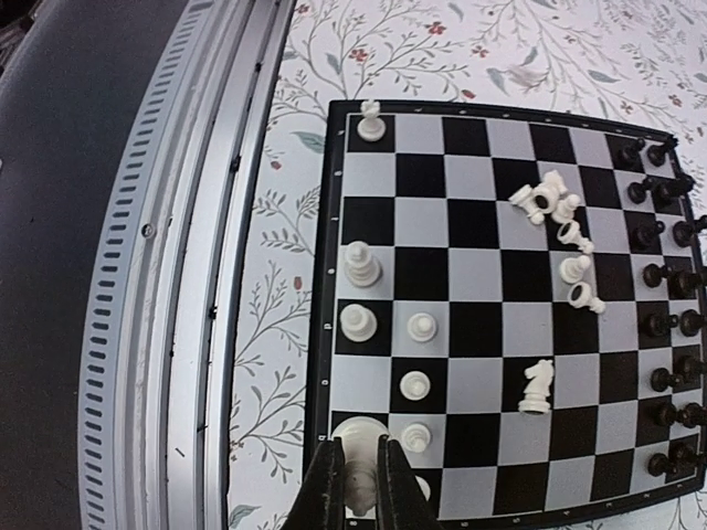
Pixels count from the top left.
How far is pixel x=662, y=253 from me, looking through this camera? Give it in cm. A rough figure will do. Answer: Estimated at 20cm.
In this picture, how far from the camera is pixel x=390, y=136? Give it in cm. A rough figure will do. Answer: Its depth is about 24cm.
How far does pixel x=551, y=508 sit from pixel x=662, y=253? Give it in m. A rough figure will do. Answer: Around 0.18m.
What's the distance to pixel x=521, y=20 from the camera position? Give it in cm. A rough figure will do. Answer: Its depth is about 28cm.
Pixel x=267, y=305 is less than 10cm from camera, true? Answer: No.
